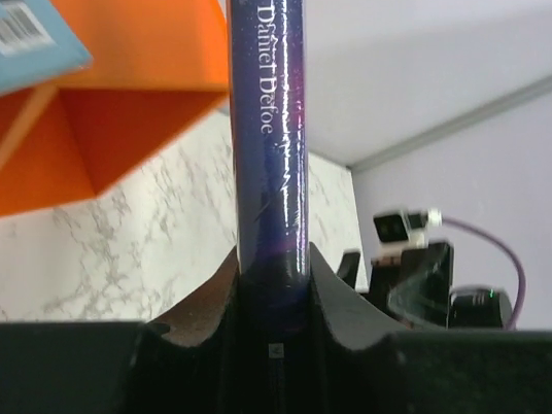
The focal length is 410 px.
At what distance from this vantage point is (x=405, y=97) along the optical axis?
894mm

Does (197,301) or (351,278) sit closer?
(197,301)

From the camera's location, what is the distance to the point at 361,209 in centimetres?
115.1

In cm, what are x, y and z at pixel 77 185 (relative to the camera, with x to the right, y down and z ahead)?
(-28.8, -3.1, 58.5)

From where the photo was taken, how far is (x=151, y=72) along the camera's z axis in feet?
0.987

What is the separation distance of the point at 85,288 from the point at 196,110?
1.018 ft

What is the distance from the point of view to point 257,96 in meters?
0.096

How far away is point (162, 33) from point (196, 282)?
17.91 inches

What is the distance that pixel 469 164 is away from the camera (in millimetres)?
961

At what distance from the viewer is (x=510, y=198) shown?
880 millimetres

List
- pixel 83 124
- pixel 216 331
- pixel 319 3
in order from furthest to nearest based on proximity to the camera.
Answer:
pixel 319 3 → pixel 83 124 → pixel 216 331

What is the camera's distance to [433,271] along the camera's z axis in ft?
1.360

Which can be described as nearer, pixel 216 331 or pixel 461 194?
pixel 216 331

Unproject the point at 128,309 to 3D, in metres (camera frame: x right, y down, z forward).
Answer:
(-0.216, 0.149, 0.591)

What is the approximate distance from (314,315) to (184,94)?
38.9 cm

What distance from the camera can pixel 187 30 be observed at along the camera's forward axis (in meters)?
0.344

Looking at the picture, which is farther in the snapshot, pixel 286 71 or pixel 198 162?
pixel 198 162

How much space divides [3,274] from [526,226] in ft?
3.075

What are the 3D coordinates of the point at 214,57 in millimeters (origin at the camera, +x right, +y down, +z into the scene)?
(-55, -134, 358)

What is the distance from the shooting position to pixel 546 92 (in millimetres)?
869

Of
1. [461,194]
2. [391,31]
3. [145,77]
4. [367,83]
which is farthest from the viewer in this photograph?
[461,194]

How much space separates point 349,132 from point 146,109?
0.639 metres

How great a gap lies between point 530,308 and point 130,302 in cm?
76.8
